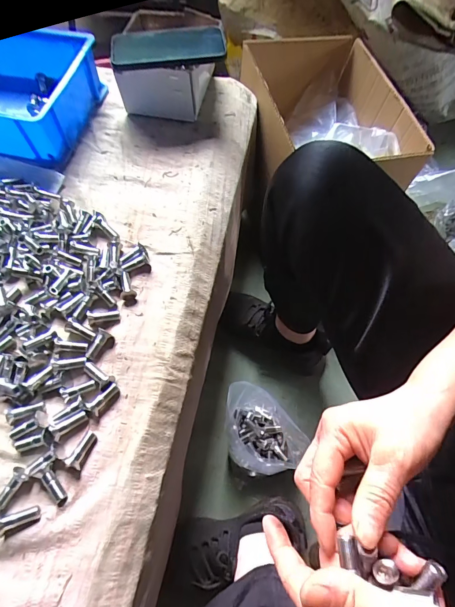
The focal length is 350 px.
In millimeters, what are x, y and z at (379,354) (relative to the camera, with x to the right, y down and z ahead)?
(168, 56, 391)

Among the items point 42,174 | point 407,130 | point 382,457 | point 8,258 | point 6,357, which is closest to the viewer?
point 382,457

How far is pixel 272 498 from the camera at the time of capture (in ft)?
1.88

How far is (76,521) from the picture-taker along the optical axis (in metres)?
0.33

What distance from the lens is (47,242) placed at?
45.8 centimetres

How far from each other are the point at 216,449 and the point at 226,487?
0.218 feet

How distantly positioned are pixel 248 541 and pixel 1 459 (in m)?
0.33

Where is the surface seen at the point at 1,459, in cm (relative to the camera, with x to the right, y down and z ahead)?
(-22.6, 15.7, 35.6)

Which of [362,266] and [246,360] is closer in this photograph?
[362,266]

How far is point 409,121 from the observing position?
59.1 cm

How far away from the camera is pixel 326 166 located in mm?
340

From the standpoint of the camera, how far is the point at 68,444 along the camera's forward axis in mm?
361

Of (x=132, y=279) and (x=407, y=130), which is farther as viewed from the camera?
(x=407, y=130)

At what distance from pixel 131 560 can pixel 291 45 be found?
827 millimetres

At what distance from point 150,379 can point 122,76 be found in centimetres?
45.3

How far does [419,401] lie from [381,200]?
193mm

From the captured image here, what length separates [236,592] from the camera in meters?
0.41

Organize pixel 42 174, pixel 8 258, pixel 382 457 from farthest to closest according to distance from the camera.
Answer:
pixel 42 174
pixel 8 258
pixel 382 457

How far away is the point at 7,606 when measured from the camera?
30.4 centimetres

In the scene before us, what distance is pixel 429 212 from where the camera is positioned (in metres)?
0.87

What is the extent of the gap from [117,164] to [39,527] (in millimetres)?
470

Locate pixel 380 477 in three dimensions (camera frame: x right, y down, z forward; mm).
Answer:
(94, 107, 218)

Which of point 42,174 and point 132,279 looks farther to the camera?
point 42,174
